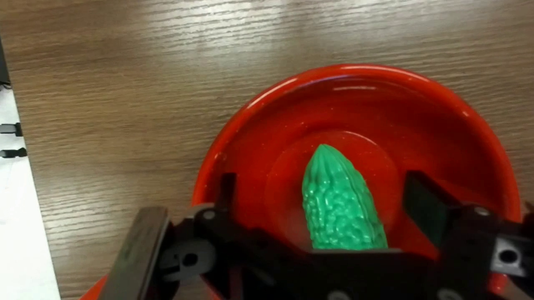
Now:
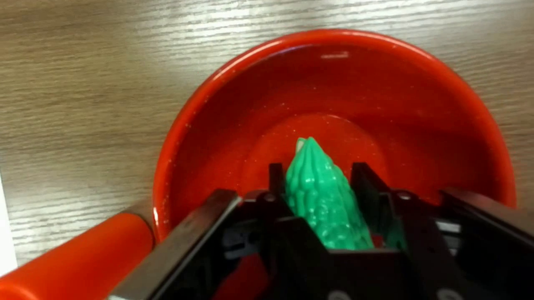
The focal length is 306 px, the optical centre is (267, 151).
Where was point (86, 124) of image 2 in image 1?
[119, 152]
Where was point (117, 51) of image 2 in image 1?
[146, 83]
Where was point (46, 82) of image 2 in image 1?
[80, 113]
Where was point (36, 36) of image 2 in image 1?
[68, 70]
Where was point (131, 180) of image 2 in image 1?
[162, 203]
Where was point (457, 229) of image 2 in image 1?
on the gripper
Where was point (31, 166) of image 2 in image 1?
[67, 191]
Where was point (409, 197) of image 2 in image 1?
on the gripper
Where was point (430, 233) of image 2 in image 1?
on the gripper
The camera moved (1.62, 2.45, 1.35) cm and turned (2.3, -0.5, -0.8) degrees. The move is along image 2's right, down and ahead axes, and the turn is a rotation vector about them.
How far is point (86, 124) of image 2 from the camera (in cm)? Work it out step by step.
Match in image 1: (119, 152)
Lens distortion: small
With the camera's turn undone = (119, 152) rotated by (-2.3, 0.5, 0.8) degrees = (122, 162)
Disparity in y = 162 - 124 = 38 px
Pixels from centre = 162 - 151 = 11 px
Depth = (focal length * move down - pixels from centre * move ahead) / disparity = (306 * 2.45 - 11 * 1.35) / 38 = (749.7 - 14.85) / 38 = 734.85 / 38 = 19.3 cm
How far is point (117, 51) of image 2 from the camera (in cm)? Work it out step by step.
Match in image 1: (146, 83)
Lens distortion: small
With the camera's turn undone = (146, 83) rotated by (-2.3, 0.5, 0.8) degrees = (151, 94)
Disparity in y = 94 - 51 = 43 px
Pixels from centre = 94 - 151 = -57 px
Depth = (focal length * move down - pixels from centre * move ahead) / disparity = (306 * 2.45 - (-57) * 1.35) / 43 = (749.7 - (-76.95)) / 43 = 826.65 / 43 = 19.2 cm
